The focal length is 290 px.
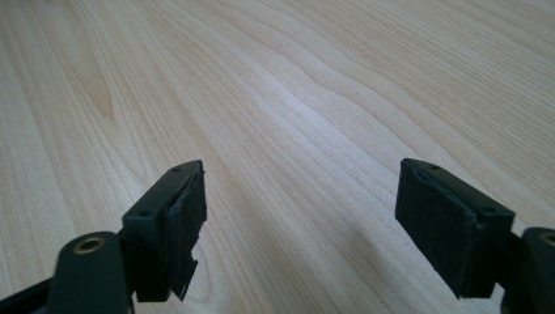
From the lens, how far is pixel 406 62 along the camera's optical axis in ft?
0.55

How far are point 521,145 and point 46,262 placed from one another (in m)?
0.23

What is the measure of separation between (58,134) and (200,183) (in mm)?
126

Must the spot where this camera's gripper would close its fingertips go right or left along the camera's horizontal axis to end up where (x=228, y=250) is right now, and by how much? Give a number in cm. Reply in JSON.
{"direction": "left", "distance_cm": 3.0}

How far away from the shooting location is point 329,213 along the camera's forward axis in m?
0.13

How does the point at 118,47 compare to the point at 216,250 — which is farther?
the point at 118,47

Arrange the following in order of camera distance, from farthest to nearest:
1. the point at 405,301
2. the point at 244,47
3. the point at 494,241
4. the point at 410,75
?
the point at 244,47 > the point at 410,75 > the point at 405,301 > the point at 494,241

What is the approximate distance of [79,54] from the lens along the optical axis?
19.4cm

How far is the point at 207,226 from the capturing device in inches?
5.14

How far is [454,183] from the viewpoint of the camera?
75mm

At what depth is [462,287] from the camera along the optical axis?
0.222ft

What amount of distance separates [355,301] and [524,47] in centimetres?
17.3

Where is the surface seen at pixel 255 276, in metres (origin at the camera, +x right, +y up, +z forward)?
(-0.009, -0.050, 0.119)

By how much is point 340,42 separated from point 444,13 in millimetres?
71

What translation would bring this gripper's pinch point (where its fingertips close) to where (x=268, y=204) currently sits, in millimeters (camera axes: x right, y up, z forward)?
(-13, -16, 21)

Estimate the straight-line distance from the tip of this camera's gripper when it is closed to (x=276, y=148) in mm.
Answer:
37

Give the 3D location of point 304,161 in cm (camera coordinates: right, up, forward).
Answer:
(1.4, -0.2, 14.2)

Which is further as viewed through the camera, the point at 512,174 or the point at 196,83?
the point at 196,83

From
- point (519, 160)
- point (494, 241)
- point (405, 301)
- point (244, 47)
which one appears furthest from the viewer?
point (244, 47)

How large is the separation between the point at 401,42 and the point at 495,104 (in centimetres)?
6.3

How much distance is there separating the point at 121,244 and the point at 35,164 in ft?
0.44

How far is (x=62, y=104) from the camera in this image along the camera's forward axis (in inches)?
6.84

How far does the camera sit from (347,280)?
0.380 ft

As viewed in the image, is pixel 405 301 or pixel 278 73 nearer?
pixel 405 301

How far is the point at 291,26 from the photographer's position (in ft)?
0.62

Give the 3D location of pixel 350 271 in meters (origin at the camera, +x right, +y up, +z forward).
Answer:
(0.030, -0.047, 0.117)

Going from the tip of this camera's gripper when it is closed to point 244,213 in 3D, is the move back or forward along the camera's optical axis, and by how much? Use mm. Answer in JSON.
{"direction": "forward", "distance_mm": 20}
